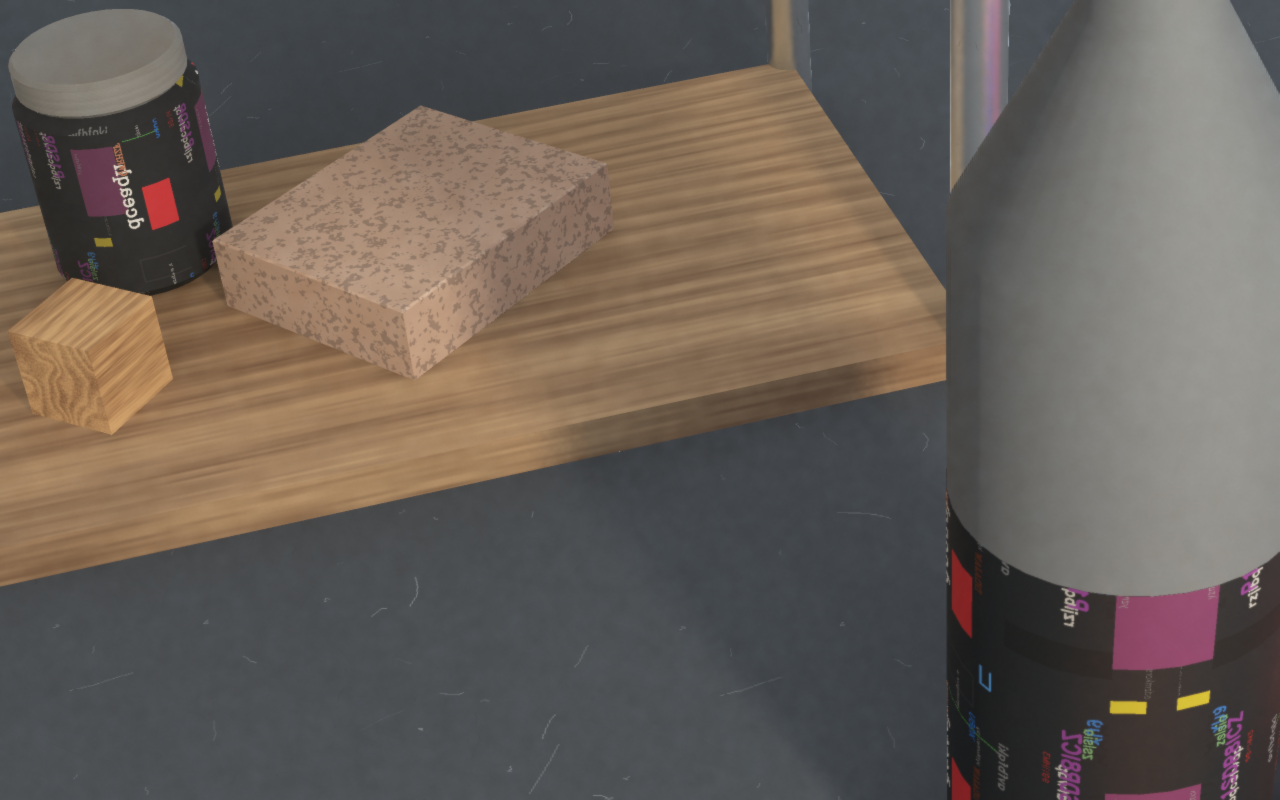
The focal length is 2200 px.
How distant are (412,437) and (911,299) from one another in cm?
20.4

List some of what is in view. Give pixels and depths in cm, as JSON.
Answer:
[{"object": "jar", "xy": [120, 150], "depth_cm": 86.8}, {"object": "box", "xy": [415, 239], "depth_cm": 86.9}]

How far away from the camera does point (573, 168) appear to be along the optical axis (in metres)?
0.904

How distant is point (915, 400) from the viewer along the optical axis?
83.9cm

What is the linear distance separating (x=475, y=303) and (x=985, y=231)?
1.319 ft

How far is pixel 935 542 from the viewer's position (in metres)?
0.771

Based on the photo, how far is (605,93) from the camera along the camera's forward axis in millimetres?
1059

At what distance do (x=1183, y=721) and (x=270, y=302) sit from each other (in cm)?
45.9

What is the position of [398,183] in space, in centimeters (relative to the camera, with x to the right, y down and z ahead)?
(-10.0, -8.9, 90.6)

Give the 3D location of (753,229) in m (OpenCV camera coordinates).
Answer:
(0.047, -0.071, 0.916)

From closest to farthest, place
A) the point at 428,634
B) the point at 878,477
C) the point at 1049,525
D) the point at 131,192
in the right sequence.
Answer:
the point at 1049,525, the point at 428,634, the point at 878,477, the point at 131,192

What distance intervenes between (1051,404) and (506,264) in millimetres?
413

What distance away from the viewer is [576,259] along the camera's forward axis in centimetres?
90.9

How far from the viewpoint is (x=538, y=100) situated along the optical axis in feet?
3.476

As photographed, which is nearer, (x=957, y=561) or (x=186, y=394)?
(x=957, y=561)

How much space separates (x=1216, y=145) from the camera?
0.462 meters

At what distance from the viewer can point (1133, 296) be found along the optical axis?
1.529 feet

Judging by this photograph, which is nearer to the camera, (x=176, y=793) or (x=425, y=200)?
(x=176, y=793)
